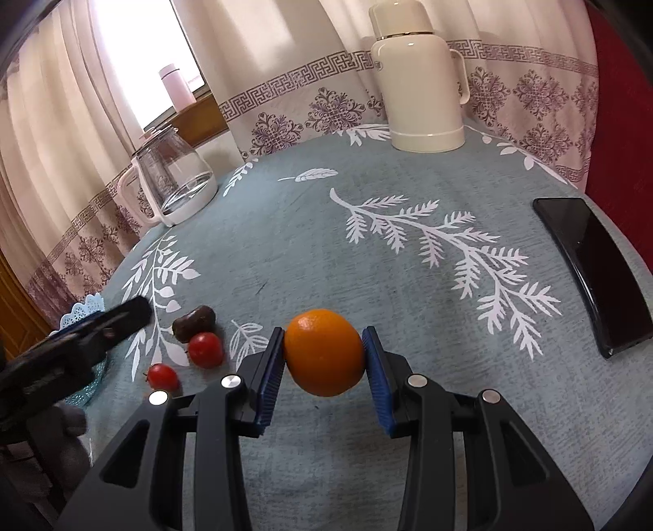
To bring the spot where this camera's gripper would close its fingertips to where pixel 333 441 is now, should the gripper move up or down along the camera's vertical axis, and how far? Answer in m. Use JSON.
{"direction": "down", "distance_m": 0.058}

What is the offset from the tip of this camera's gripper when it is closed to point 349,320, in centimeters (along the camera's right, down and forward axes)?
(1.6, -0.2, 4.2)

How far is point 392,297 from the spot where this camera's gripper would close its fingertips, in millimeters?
65

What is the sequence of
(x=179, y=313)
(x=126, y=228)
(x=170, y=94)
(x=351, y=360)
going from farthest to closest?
1. (x=126, y=228)
2. (x=170, y=94)
3. (x=179, y=313)
4. (x=351, y=360)

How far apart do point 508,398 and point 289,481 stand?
5.01 inches

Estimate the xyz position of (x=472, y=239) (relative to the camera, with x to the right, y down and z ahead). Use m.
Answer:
(0.121, -0.025, 0.180)

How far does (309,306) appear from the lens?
7.54 inches

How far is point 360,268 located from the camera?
0.202 m

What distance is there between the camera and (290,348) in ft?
0.349

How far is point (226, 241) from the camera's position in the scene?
308 mm

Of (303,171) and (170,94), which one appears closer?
(303,171)

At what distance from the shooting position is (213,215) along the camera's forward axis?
0.382m

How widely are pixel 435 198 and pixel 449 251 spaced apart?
0.260ft

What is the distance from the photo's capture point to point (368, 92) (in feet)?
1.534

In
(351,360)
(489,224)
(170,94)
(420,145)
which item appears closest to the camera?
(351,360)

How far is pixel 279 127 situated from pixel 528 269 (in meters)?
0.589

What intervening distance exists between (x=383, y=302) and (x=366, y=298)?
0.013 m

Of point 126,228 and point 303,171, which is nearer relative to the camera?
point 303,171

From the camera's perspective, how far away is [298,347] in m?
0.104

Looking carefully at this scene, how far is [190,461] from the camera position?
114mm

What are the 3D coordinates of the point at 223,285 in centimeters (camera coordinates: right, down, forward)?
(-10.6, 1.6, 24.8)

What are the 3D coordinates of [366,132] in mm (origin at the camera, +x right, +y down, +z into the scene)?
(82, -268, 434)

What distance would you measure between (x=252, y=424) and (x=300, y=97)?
0.623m

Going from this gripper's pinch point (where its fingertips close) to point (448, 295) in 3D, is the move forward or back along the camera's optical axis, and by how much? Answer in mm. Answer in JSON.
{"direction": "forward", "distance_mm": 26}

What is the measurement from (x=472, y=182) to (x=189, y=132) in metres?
0.685

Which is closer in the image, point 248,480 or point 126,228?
point 248,480

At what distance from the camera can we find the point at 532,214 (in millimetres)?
174
